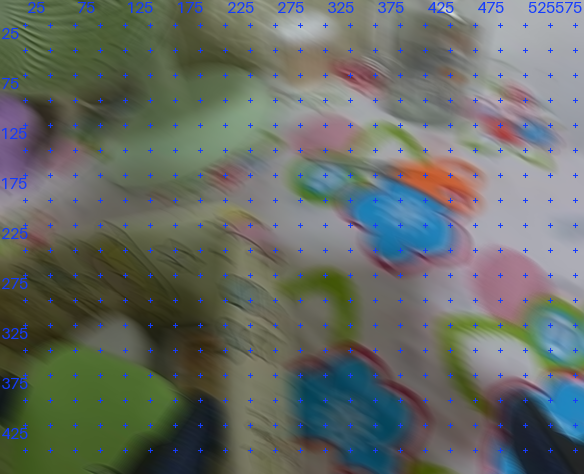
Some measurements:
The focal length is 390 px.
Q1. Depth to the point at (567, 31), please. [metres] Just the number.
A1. 0.351

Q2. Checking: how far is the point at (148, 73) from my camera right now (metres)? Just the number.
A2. 0.298

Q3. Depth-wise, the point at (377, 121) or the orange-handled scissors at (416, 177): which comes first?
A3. orange-handled scissors at (416, 177)

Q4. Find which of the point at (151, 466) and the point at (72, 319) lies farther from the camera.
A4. point at (72, 319)

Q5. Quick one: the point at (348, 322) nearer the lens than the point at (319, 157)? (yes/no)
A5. yes

